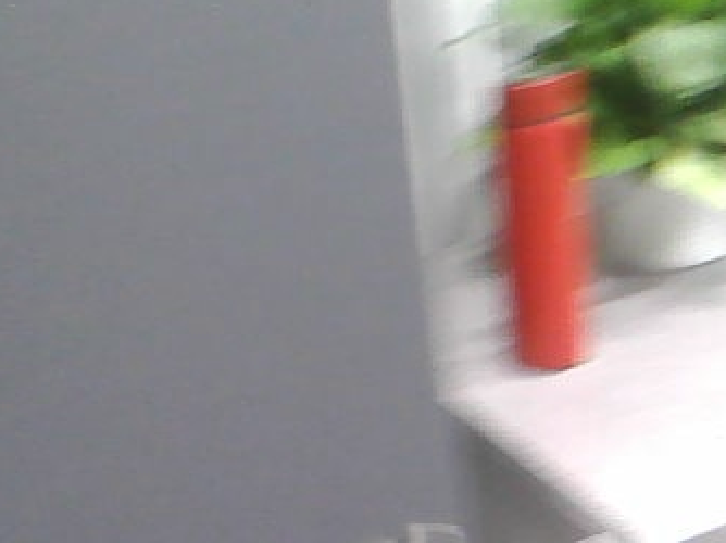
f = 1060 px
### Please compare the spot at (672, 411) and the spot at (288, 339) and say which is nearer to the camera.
Should be the spot at (288, 339).

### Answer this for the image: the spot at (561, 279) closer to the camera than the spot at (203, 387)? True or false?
False.

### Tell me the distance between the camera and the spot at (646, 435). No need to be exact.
82 cm.

